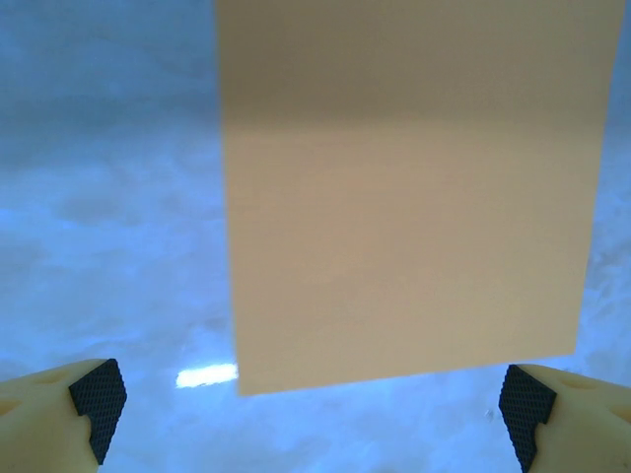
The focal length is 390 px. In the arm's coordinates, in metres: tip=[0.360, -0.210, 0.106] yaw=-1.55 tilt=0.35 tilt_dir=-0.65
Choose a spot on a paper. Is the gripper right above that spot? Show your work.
Paper: at (412, 142)
Where the gripper would land: (267, 276)
Gap right in the image: about 0.070 m
Gap up in the image: about 0.064 m
Image right, in the arm's axes = (cos(yaw), sin(yaw)) = (cos(-1.55), sin(-1.55)) = (0.021, -1.000)
Image up, in the arm's axes = (-sin(yaw), cos(yaw)) = (1.000, 0.021)
Move = gap right * image right + gap up * image up = 0.070 * (0.021, -1.000) + 0.064 * (1.000, 0.021) = (0.065, -0.069) m
Target = tip + move = (0.360, -0.210) + (0.065, -0.069) = (0.425, -0.279) m
Distance to move = sqrt(0.065^2 + (-0.069)^2) = 0.095 m
Lined up (within 0.02 m)? 0.095 >= 0.02, so no
